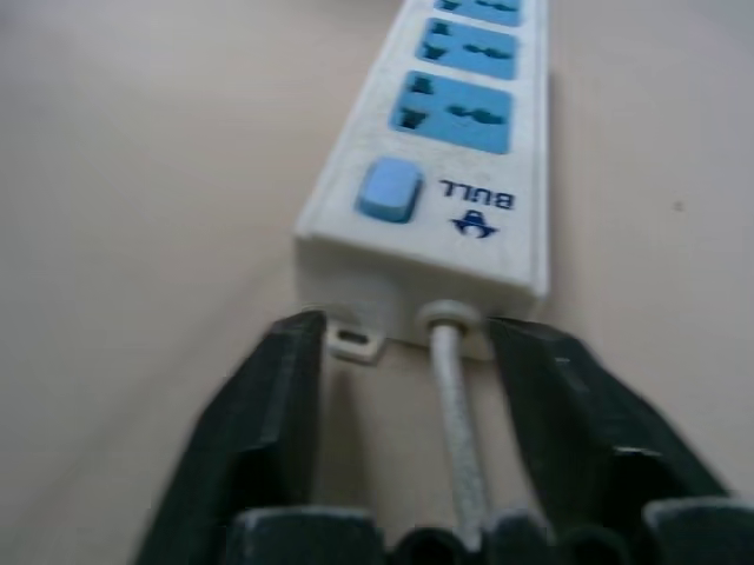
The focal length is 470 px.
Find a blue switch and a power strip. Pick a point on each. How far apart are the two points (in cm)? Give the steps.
Blue switch: pixel (391, 187), depth ≈ 10.8 cm
Power strip: pixel (425, 211), depth ≈ 10.9 cm
Difference across the image ≈ 1.0 cm
Depth difference = 10.9 − 10.8 = 0.1 cm
Distance = √(difference across the image² + depth difference²) = √(1.0² + 0.1²) = 1.0 cm
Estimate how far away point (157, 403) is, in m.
0.11
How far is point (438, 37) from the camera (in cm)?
15.4
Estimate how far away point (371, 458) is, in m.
0.11
